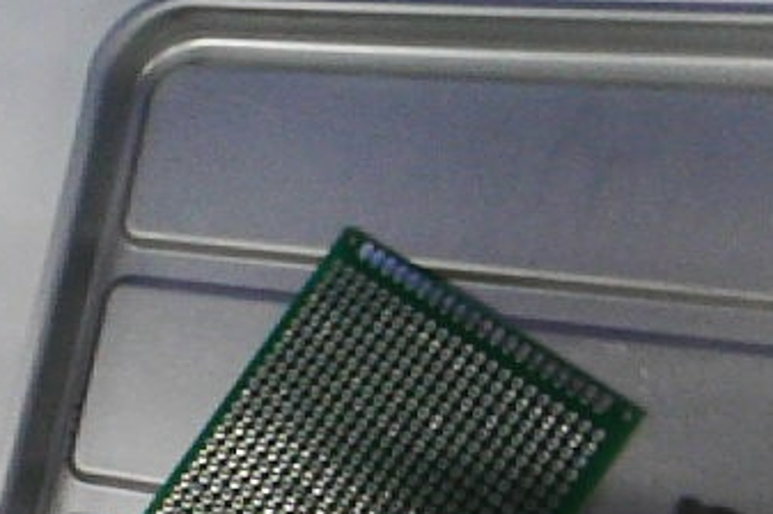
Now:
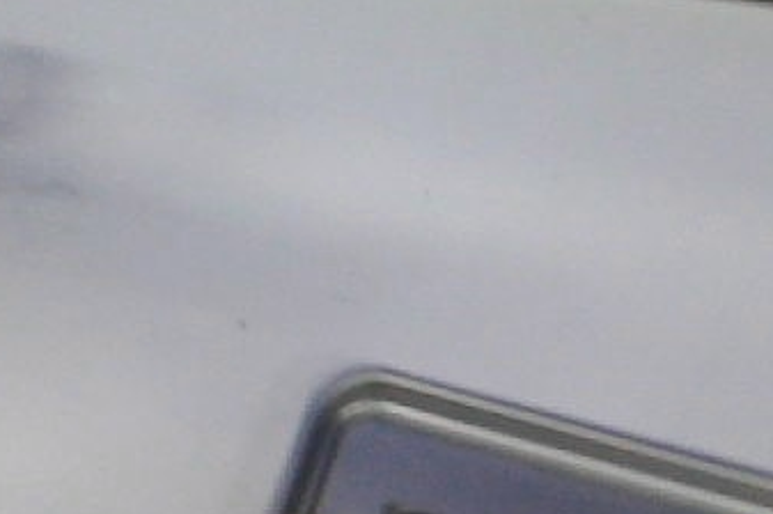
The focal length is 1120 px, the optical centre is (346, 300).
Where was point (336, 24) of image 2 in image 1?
out of view
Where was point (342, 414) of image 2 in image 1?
[146, 65]
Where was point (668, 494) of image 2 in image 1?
[597, 69]
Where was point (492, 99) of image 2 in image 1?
out of view
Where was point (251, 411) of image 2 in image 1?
[35, 90]
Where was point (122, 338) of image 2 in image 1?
out of view
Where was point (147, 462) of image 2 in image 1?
out of view
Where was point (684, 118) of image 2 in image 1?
out of view
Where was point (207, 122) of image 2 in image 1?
out of view
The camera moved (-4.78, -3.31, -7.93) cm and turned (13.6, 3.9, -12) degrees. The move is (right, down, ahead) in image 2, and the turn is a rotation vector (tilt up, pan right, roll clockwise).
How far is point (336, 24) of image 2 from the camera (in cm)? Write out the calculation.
In image 1: out of view, so can't triangulate
Estimated depth: about 38.0 cm
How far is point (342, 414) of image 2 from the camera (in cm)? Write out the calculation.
In image 1: (146, 65)
Lens distortion: small
Without the rotation = (146, 65) rotated by (-13.6, -3.9, 12) degrees = (98, 287)
Shift in x = 98 - 342 = -244 px
Pixels from centre = 98 - 346 = -248 px
Depth = (focal length * move right - pixels from centre * move ahead) / shift = (1120 * (-4.78) - (-248) * (-7.93)) / (-244) = (-5353.6 - 1966.64) / (-244) = -7320.24 / (-244) = 30.0 cm
